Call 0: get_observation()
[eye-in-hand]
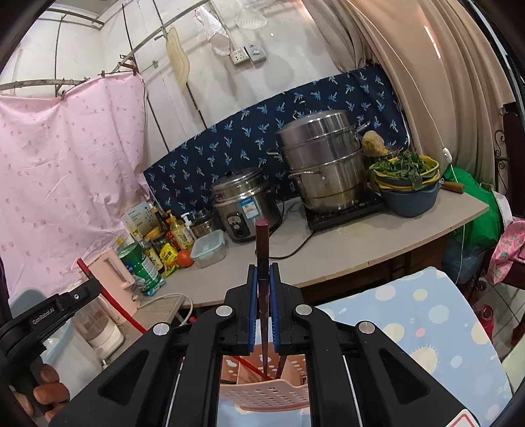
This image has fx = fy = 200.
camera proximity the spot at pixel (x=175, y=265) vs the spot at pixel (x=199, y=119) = spot at pixel (x=175, y=265)
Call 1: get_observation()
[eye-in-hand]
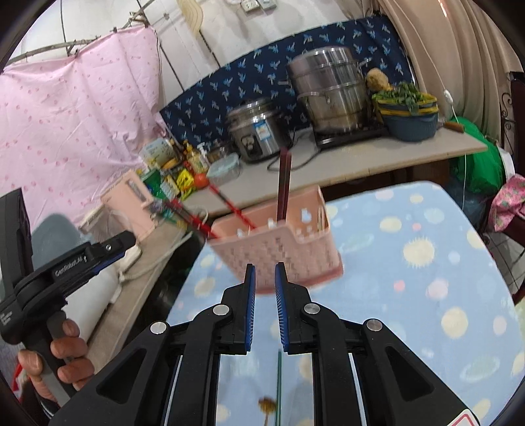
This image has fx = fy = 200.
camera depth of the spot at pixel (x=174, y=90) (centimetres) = 103.0
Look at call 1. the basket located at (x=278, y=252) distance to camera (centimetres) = 29.2
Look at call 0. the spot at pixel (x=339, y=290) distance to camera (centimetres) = 55.4
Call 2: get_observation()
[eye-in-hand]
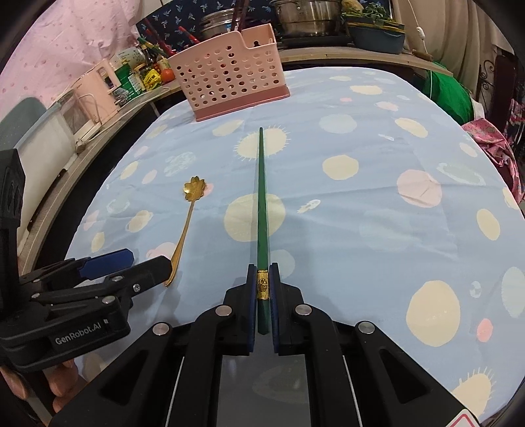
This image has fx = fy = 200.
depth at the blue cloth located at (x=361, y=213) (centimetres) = 14.4
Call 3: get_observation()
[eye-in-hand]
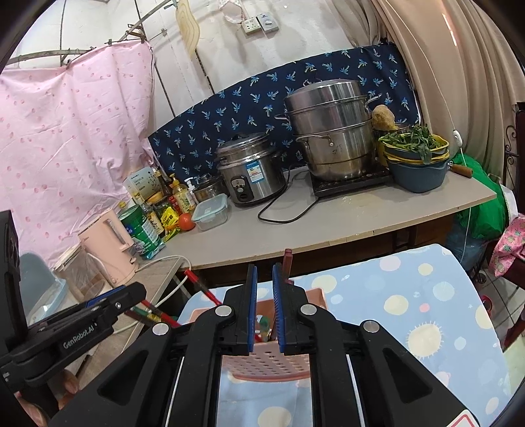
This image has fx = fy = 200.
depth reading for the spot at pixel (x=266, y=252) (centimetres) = 52.2
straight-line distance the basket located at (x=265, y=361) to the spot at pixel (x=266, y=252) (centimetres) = 32.4
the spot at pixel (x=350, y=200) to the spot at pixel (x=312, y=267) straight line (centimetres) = 24.0
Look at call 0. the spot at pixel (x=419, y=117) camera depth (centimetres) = 62.3
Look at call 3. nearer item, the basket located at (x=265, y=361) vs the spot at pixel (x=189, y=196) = basket located at (x=265, y=361)
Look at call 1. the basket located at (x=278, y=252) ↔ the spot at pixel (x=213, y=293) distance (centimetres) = 21.7
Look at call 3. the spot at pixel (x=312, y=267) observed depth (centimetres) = 56.5
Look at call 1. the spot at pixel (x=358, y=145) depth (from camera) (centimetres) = 63.0
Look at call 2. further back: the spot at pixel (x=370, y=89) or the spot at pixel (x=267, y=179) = spot at pixel (x=370, y=89)
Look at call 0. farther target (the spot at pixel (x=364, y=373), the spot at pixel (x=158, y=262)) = spot at pixel (x=158, y=262)
